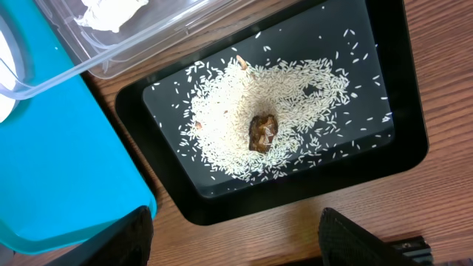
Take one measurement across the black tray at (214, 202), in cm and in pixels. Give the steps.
Real size ≈ 27.8 cm
Opposite edges: (139, 146), (414, 68)
Size in pixels = √((414 - 139)² + (146 - 68)²) = 286 px
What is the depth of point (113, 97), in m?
0.282
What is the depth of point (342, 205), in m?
0.309
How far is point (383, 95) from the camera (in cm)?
24.7
